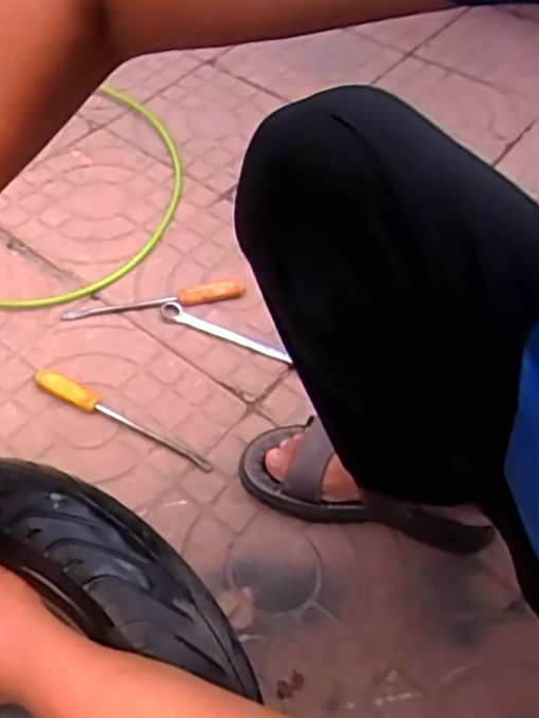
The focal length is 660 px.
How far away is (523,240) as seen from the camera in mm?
460

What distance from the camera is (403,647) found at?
0.698 metres

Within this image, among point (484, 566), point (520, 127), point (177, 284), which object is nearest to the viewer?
point (484, 566)

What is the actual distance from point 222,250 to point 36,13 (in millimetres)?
772

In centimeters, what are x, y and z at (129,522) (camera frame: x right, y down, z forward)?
(-9.1, 10.5, 41.7)

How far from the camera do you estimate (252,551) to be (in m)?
0.742

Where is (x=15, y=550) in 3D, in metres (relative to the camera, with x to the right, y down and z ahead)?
(-0.161, 0.121, 0.402)

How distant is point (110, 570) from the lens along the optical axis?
1.269 feet

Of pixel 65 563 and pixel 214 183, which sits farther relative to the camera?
pixel 214 183

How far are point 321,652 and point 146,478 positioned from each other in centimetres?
26.8

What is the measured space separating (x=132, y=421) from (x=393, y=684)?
1.340 ft

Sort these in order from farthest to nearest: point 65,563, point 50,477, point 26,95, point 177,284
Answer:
point 177,284, point 50,477, point 65,563, point 26,95

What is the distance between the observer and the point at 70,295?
0.940 m

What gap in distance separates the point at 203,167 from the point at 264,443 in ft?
1.942

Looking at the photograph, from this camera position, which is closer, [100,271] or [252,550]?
[252,550]

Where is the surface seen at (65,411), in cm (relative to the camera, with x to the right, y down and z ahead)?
(-26.1, 6.8, 82.0)

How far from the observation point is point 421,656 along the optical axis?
69.4 cm

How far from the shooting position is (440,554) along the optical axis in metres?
0.761

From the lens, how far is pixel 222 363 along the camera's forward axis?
89.4 cm

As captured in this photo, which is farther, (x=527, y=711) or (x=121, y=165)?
(x=121, y=165)

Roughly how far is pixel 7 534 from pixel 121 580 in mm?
81

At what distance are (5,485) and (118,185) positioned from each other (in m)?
0.811

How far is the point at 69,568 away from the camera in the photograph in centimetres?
38.9
